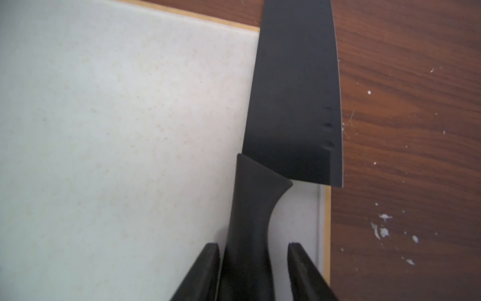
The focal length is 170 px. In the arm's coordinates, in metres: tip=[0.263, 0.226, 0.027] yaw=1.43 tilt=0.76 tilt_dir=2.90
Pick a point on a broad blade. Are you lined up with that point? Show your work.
Broad blade: at (293, 78)
Where the gripper would land, going straight down: (246, 247)
Error right in the image ≈ 0.034 m
Error up in the image ≈ 0.107 m
Image right, in the arm's axes = (cos(yaw), sin(yaw)) = (cos(1.43), sin(1.43)) = (0.140, 0.990)
Image up, in the arm's axes = (-sin(yaw), cos(yaw)) = (-0.990, 0.140)
Move = error right * image right + error up * image up = 0.034 * (0.140, 0.990) + 0.107 * (-0.990, 0.140) = (-0.101, 0.049) m
Goal = tip + move = (0.263, 0.226) + (-0.101, 0.049) = (0.162, 0.275) m
Distance to move = sqrt((-0.101)^2 + 0.049^2) = 0.112 m
Lined up (within 0.02 m)? 0.112 >= 0.02, so no
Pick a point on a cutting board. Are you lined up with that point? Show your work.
Cutting board: at (117, 130)
Where the gripper would land, going straight down: (246, 247)
Error right in the image ≈ -0.086 m
Error up in the image ≈ 0.064 m
Image right, in the arm's axes = (cos(yaw), sin(yaw)) = (cos(1.43), sin(1.43)) = (0.140, 0.990)
Image up, in the arm's axes = (-sin(yaw), cos(yaw)) = (-0.990, 0.140)
Move = error right * image right + error up * image up = -0.086 * (0.140, 0.990) + 0.064 * (-0.990, 0.140) = (-0.075, -0.076) m
Goal = tip + move = (0.263, 0.226) + (-0.075, -0.076) = (0.188, 0.150) m
Distance to move = sqrt((-0.075)^2 + (-0.076)^2) = 0.107 m
Lined up (within 0.02 m)? 0.107 >= 0.02, so no
